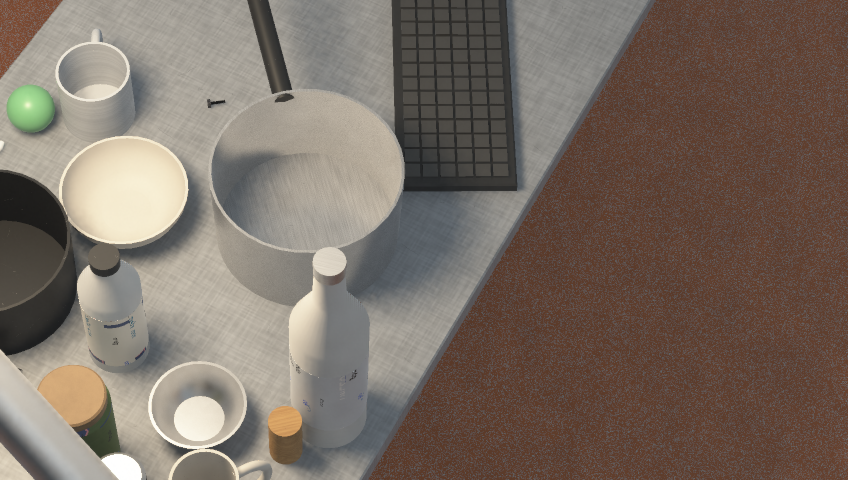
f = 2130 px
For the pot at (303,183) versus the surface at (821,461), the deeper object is the surface at (821,461).
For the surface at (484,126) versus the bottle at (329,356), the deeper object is the surface at (484,126).
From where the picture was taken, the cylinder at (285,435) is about 207 centimetres away.
